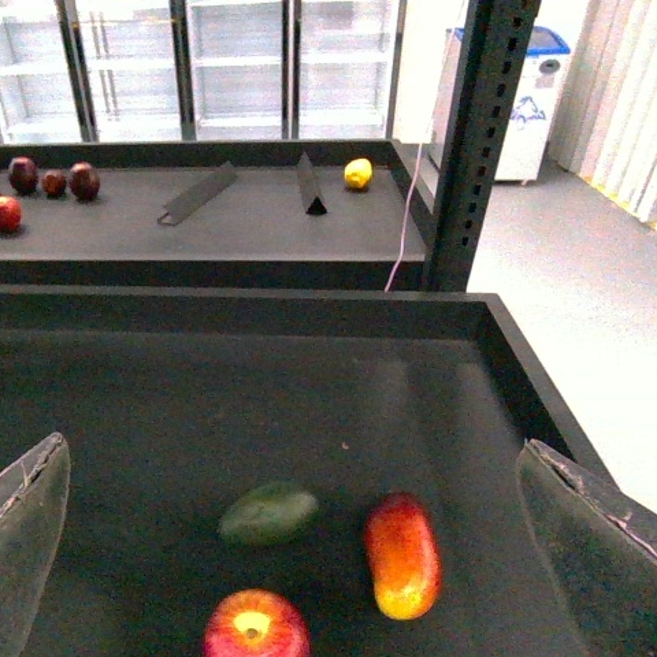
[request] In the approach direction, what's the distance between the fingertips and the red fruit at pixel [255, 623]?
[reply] Still 16.9 centimetres.
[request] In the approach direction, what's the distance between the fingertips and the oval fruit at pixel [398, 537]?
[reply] Still 24.6 centimetres.
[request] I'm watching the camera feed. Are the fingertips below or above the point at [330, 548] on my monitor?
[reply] In the 2D image, the fingertips are above the point at [330, 548].
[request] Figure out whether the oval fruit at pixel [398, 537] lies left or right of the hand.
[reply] Hmm, right.
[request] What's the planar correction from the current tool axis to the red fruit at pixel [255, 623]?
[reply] The sideways and vertical offset from the gripper's axis to the red fruit at pixel [255, 623] is 0.3 centimetres left and 32.3 centimetres down.
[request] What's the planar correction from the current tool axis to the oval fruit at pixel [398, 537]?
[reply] The gripper should go 12.3 centimetres right and 32.0 centimetres down.
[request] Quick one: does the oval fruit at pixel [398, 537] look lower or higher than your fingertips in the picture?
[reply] In the picture, the oval fruit at pixel [398, 537] appears lower than the fingertips.
